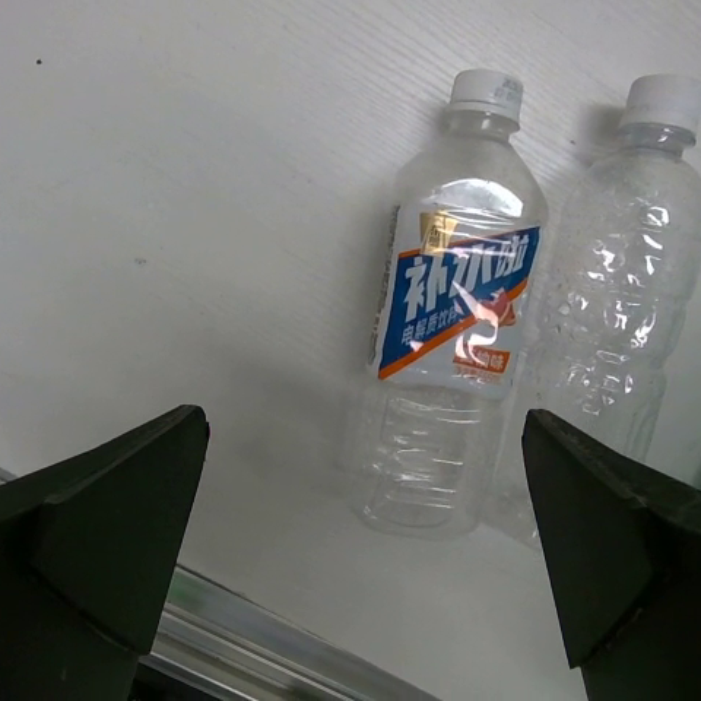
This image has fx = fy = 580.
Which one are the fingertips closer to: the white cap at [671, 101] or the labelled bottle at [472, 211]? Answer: The labelled bottle
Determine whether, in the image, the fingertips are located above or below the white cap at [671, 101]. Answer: Below
